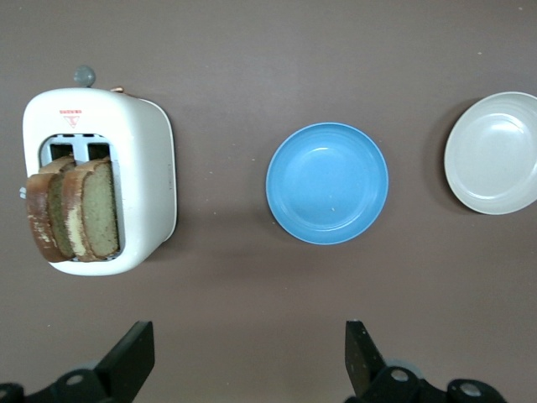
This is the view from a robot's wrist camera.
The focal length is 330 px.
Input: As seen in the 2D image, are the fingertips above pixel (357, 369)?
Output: Yes.
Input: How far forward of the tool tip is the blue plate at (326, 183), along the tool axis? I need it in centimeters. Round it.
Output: Looks like 38 cm.
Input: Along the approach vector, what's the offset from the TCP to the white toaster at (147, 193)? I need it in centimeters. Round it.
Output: Roughly 24 cm ahead of the tips.
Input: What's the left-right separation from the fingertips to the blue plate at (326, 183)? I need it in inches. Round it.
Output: Probably 4 in right.
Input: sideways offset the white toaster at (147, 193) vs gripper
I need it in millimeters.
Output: It's 142 mm left.
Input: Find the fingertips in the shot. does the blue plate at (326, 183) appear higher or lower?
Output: The blue plate at (326, 183) is higher in the shot.
